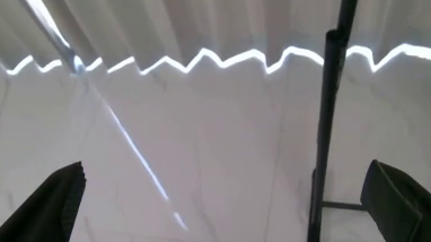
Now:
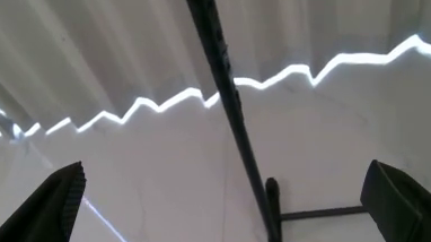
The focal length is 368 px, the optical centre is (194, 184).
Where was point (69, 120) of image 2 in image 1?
[133, 60]
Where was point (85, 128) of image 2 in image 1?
[147, 71]
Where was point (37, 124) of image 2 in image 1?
[100, 59]
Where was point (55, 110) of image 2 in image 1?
[121, 48]
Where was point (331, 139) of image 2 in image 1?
[380, 138]
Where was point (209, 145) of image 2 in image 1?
[266, 119]
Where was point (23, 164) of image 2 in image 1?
[85, 101]
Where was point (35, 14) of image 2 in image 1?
out of view
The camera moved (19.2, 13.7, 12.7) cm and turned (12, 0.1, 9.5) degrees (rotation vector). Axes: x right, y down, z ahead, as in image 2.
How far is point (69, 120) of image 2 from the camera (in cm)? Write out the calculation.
Match in image 1: (133, 60)
Lens distortion: small
With the camera's turn undone = (133, 60) rotated by (-12, -0.1, -9.5) degrees = (122, 152)
Parallax in x = 122 - 69 = 53 px
Pixels from centre = 122 - 194 = -72 px
Depth = (focal length * move right - pixels from centre * move ahead) / parallax = (368 * 19.2 - (-72) * 12.7) / 53 = (7065.6 - (-914.4)) / 53 = 7980 / 53 = 150.6 cm
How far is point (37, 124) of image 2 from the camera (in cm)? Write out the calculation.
Match in image 1: (100, 59)
Lens distortion: small
With the camera's turn undone = (100, 59) rotated by (-12, -0.1, -9.5) degrees = (91, 156)
Parallax in x = 91 - 37 = 54 px
Pixels from centre = 91 - 194 = -103 px
Depth = (focal length * move right - pixels from centre * move ahead) / parallax = (368 * 19.2 - (-103) * 12.7) / 54 = (7065.6 - (-1308.1)) / 54 = 8373.7 / 54 = 155.1 cm
